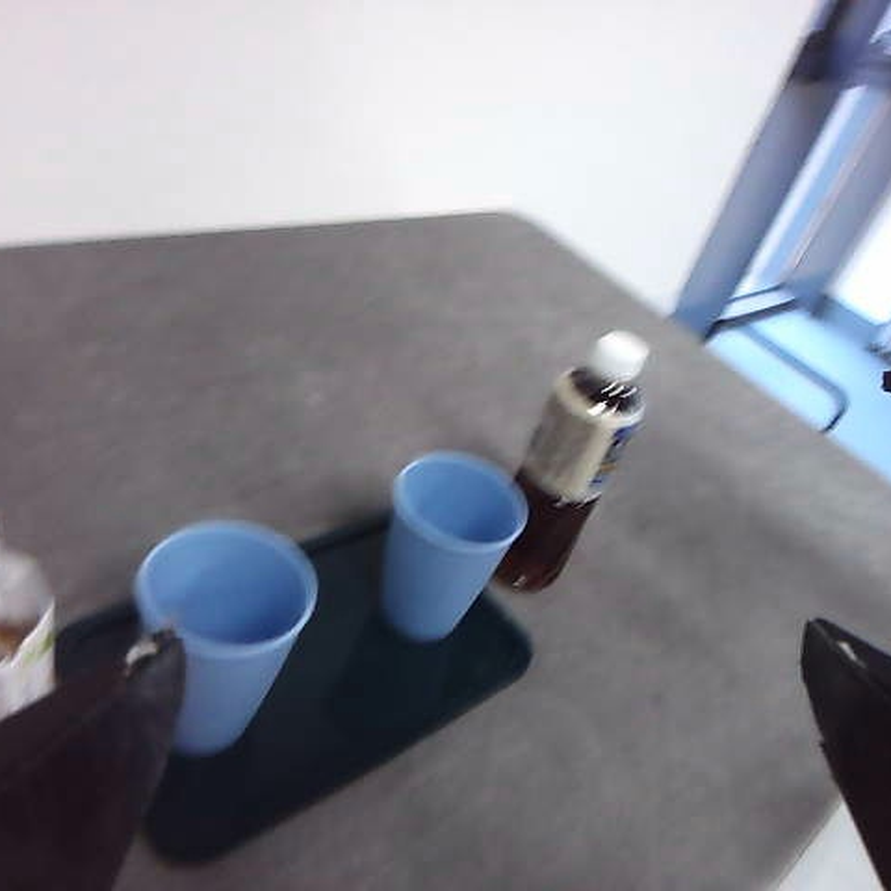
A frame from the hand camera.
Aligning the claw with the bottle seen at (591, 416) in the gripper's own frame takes 6.0 centimeters to the right and 10.2 centimeters down.
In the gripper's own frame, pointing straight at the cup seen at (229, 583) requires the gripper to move down.
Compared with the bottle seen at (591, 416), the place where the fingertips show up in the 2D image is lower.
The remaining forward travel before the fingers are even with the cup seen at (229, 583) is 29.9 centimeters.
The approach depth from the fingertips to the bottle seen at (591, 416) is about 41.4 centimeters.
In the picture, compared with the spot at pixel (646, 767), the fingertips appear higher.
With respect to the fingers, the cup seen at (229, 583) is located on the left.
